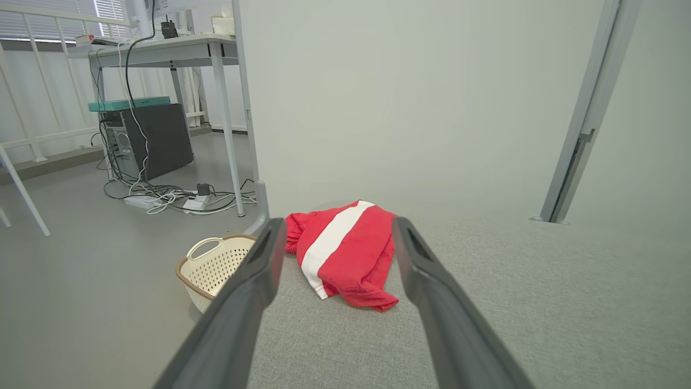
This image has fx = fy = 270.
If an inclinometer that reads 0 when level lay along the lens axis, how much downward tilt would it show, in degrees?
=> 22°.
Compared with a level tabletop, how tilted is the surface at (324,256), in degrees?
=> 5°.
